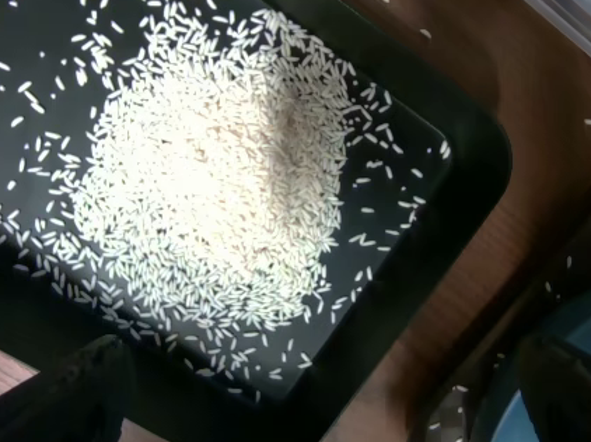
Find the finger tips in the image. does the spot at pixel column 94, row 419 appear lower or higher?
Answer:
lower
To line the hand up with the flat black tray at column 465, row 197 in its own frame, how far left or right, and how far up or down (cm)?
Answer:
6.7 cm right and 2.1 cm down
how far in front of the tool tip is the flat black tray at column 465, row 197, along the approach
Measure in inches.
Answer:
~4.7 in
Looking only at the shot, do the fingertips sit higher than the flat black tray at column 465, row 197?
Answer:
no
